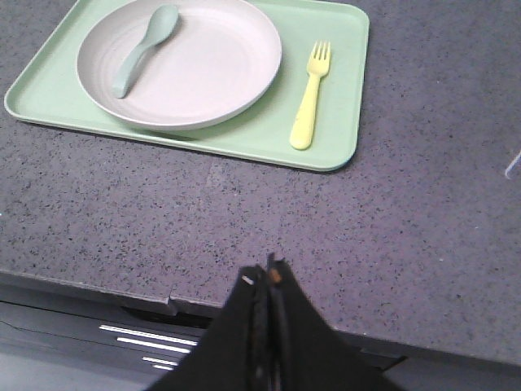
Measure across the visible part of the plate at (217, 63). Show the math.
Real size ≈ 21.7 cm
Edges: (76, 65), (278, 65)
Apparent size = 278 − 76 = 202 px
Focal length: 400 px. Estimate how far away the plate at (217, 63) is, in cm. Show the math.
Distance from the camera = focal length × real size / apparent size = 400 × 21.7 / 202 = 43.0 cm
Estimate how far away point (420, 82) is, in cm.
45.5
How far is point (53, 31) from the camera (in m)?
0.508
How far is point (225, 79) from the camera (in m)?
0.453
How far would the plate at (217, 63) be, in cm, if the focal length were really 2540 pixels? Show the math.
Distance from the camera = focal length × real size / apparent size = 2540 × 21.7 / 202 = 272.9 cm
